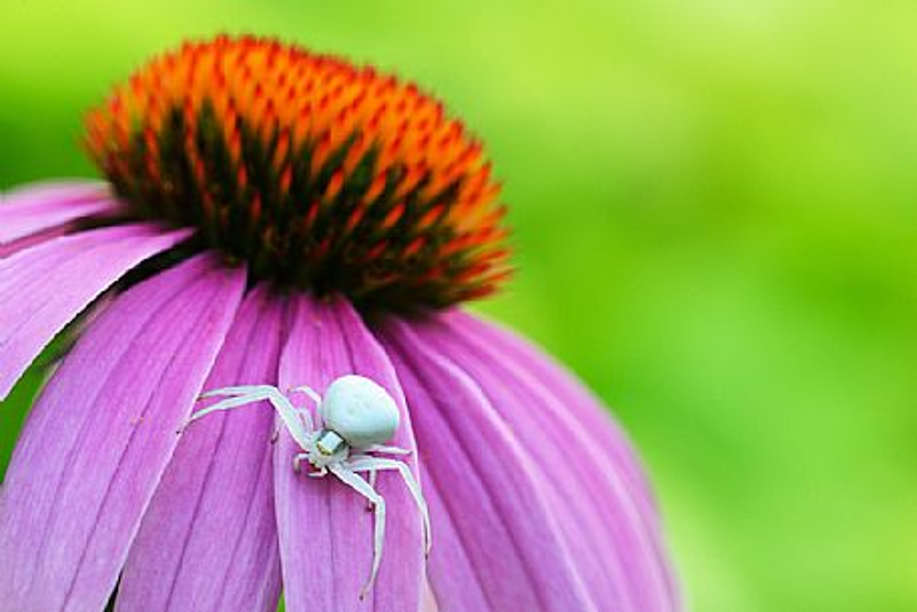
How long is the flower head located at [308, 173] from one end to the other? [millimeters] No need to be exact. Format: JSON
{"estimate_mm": 33}
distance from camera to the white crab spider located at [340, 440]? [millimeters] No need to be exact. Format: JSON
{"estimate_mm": 169}
